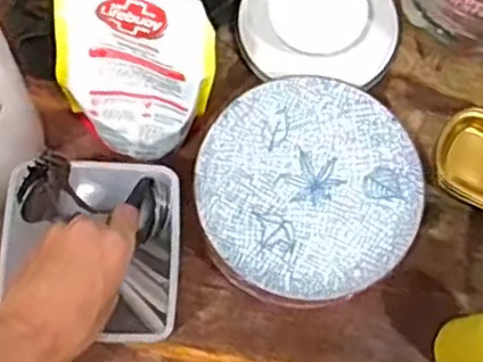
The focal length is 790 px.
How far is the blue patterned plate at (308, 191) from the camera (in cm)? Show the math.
Endpoints: (193, 191), (425, 191)
True span ≈ 20.8 cm
Span in pixels = 425 - 193 = 232 px
Distance = focal length * true span / span in pixels = 790 * 20.8 / 232 = 70.8 cm
